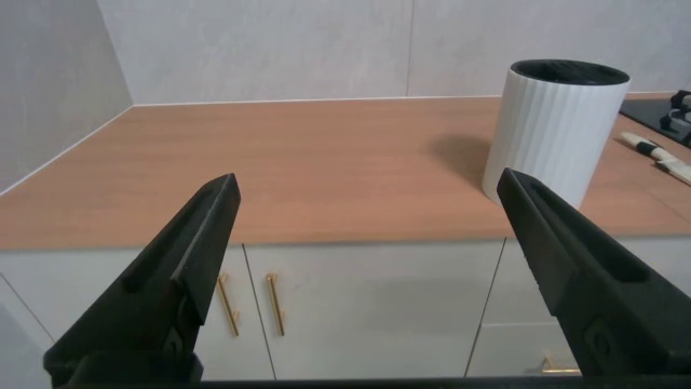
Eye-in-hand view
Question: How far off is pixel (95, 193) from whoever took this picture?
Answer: 57 centimetres

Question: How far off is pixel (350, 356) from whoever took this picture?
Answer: 68 centimetres

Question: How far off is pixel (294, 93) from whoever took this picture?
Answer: 93 centimetres

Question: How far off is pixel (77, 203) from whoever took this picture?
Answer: 55 centimetres

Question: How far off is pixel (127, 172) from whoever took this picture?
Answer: 63 centimetres

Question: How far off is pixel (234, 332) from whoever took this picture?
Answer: 59 centimetres

